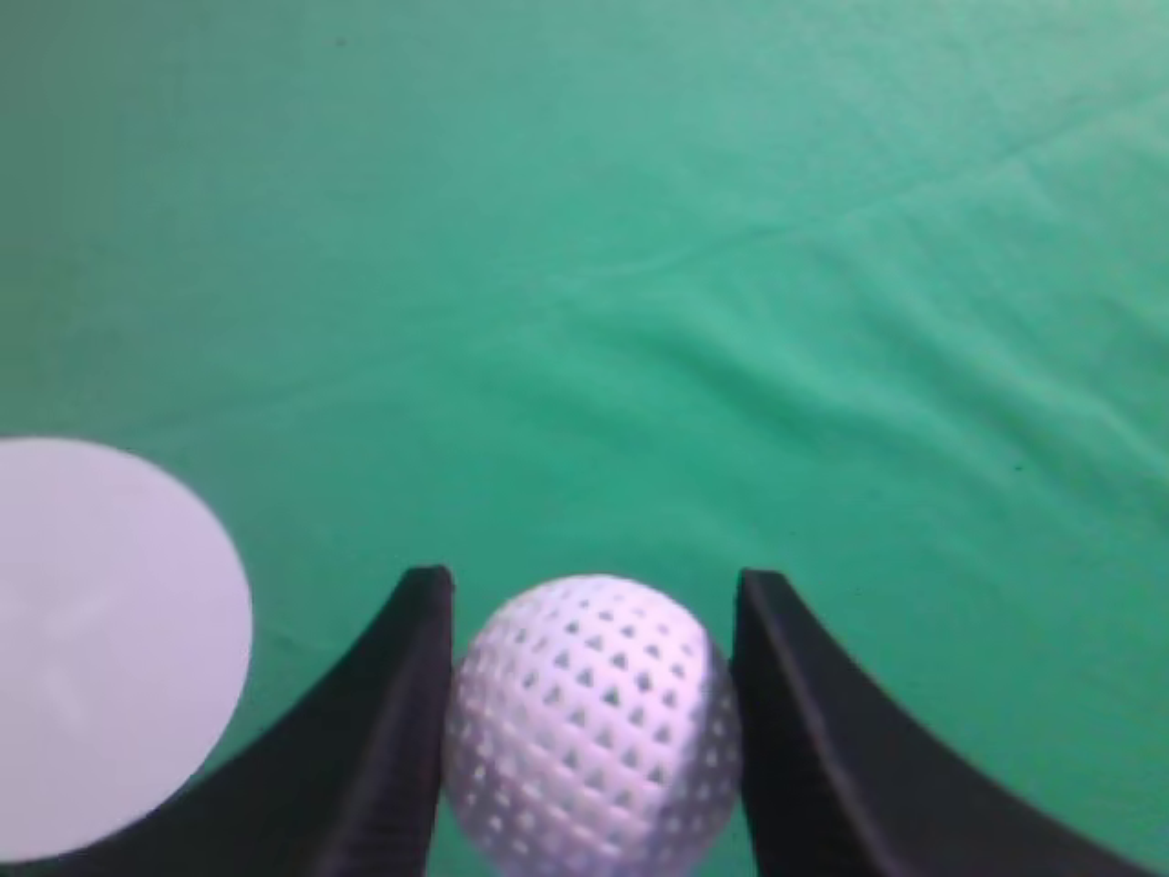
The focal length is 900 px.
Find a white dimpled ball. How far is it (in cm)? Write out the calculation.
Position in the image: (596, 739)
Edge pixels: (448, 725), (737, 725)
Apparent size = 737 - 448 = 289 px
Physical size ≈ 3.3 cm
Distance = focal length · physical size / apparent size = 900 · 3.3 / 289 = 10.3 cm
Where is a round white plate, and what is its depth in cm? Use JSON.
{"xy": [101, 651], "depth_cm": 26.1}
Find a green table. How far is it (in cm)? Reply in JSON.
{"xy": [696, 311], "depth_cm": 30.4}
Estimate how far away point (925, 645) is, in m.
0.295
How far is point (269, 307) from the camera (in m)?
0.288
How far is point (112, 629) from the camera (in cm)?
26.3
